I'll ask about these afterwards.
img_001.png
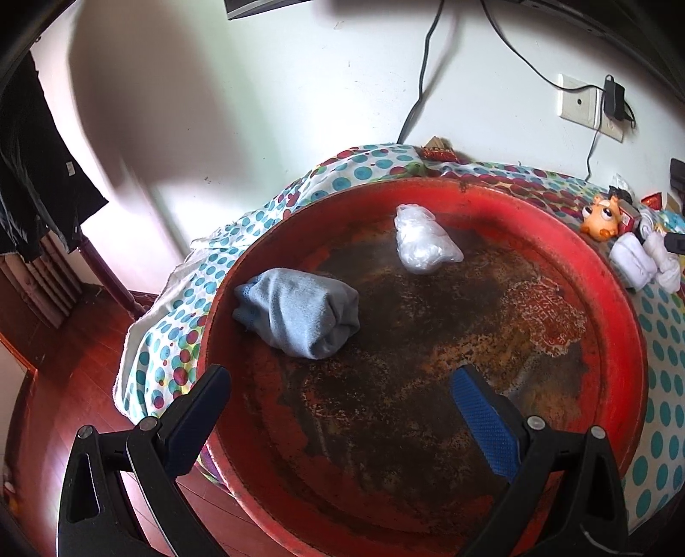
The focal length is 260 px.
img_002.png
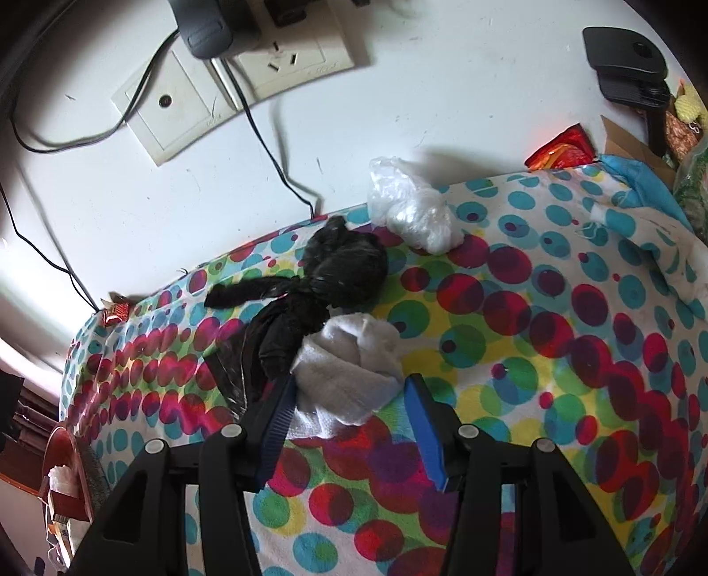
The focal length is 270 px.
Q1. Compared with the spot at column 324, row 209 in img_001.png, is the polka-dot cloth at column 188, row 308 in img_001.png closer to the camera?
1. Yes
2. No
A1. 2

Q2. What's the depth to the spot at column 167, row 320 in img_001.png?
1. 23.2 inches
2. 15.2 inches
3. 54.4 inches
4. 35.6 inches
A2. 2

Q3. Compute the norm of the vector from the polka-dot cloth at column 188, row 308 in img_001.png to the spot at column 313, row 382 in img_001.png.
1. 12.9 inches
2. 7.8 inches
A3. 1

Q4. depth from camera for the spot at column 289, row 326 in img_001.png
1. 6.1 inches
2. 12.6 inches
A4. 1

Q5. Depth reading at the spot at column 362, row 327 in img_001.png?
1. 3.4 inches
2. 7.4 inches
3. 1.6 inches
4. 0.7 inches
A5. 2

